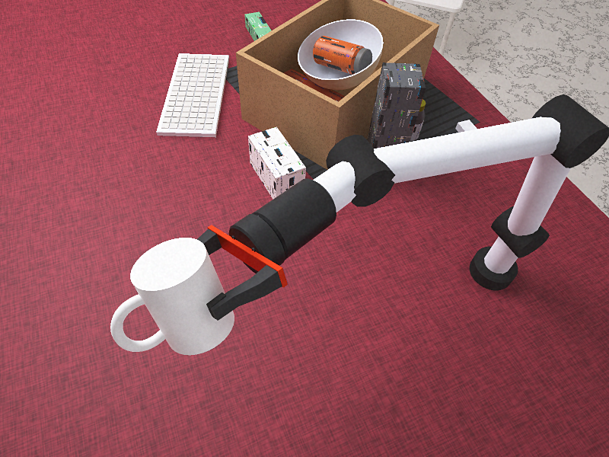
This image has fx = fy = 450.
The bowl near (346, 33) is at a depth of 1059 mm.
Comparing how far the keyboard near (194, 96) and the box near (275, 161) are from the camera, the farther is the keyboard.
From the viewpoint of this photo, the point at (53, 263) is 804 mm away.
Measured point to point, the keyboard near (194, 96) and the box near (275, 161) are 343 mm apart.
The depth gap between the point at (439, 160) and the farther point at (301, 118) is 401 mm.
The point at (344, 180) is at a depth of 495 mm.
